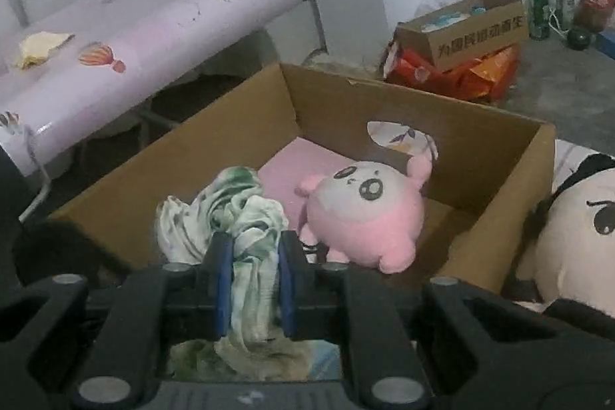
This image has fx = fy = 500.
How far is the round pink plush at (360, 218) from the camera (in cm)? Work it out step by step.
Real span ≈ 10.0 cm
Endpoints: (305, 224), (424, 213)
Span in the image = √((424 − 305)² + (224 − 213)²) = 120 px
Distance from the camera = focal length × real span / span in the image = 500 × 10.0 / 120 = 41.7 cm
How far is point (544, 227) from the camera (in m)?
0.29
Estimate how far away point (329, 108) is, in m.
0.51
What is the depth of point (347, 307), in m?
0.08
